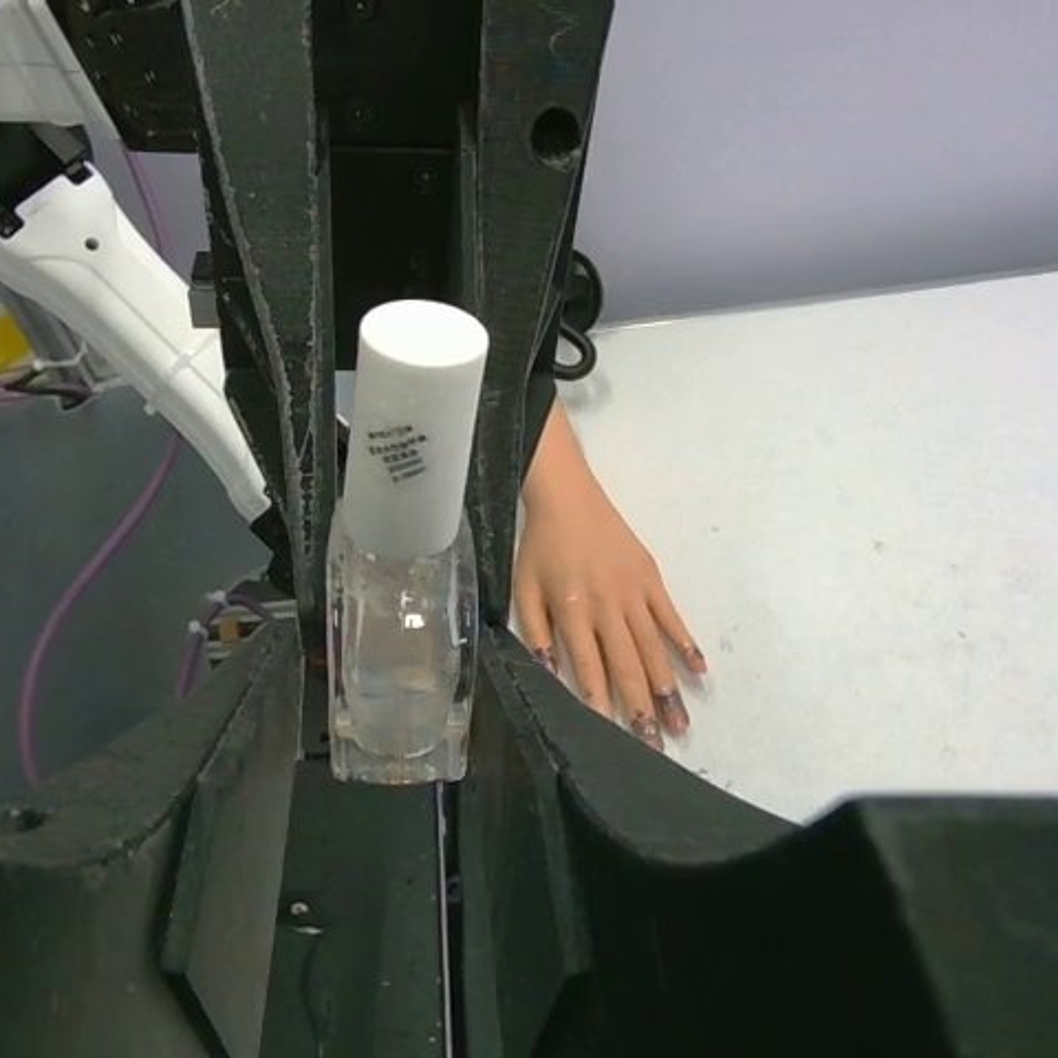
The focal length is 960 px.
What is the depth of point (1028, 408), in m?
0.635
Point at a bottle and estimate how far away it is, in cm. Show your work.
Location: (404, 578)
Edge pixels: (332, 540), (471, 545)
Span in pixels = √((471 - 332)² + (545 - 540)²) = 139 px
Physical span ≈ 1.9 cm
Distance = focal length · physical span / span in pixels = 960 · 1.9 / 139 = 13.1 cm
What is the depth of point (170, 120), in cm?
28.5
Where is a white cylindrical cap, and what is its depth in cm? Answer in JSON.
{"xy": [424, 336], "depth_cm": 11.0}
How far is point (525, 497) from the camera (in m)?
0.617
